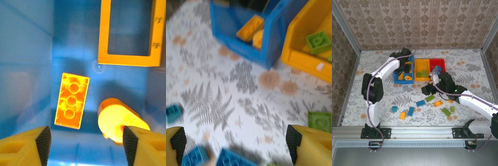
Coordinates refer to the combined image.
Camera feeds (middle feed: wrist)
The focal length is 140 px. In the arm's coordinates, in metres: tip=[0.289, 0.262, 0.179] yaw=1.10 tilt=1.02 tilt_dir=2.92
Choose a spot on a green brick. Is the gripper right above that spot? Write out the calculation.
Green brick: at (319, 121)
Spot straight below the gripper: (275, 149)
Gap right in the picture ≈ 0.073 m
Gap up in the picture ≈ 0.033 m
Picture right, in the arm's axes = (cos(yaw), sin(yaw)) = (cos(1.10), sin(1.10)) = (0.454, 0.891)
Picture up, in the arm's axes = (-sin(yaw), cos(yaw)) = (-0.891, 0.454)
Move = gap right · picture right + gap up · picture up = 0.073 · (0.454, 0.891) + 0.033 · (-0.891, 0.454) = (0.004, 0.080) m
Goal = tip + move = (0.289, 0.262) + (0.004, 0.080) = (0.293, 0.342) m
Distance to move = √(0.004² + 0.080²) = 0.080 m
Lined up (within 0.02 m)? 0.080 ≥ 0.02, so no
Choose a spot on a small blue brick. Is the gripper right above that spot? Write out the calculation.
Small blue brick: at (171, 113)
Spot straight below the gripper: (275, 149)
Gap right in the picture ≈ -0.218 m
Gap up in the picture ≈ 0.083 m
Picture right, in the arm's axes = (cos(yaw), sin(yaw)) = (cos(1.10), sin(1.10)) = (0.454, 0.891)
Picture up, in the arm's axes = (-sin(yaw), cos(yaw)) = (-0.891, 0.454)
Move = gap right · picture right + gap up · picture up = -0.218 · (0.454, 0.891) + 0.083 · (-0.891, 0.454) = (-0.173, -0.157) m
Goal = tip + move = (0.289, 0.262) + (-0.173, -0.157) = (0.116, 0.105) m
Distance to move = √((-0.173)² + (-0.157)²) = 0.234 m
Lined up (within 0.02 m)? 0.234 ≥ 0.02, so no
